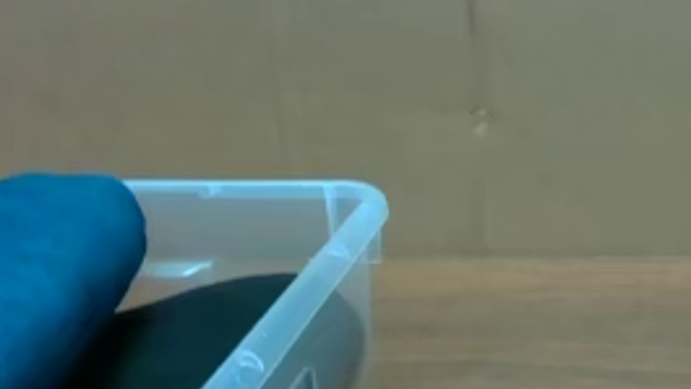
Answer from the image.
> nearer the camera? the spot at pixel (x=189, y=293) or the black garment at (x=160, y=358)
The black garment at (x=160, y=358).
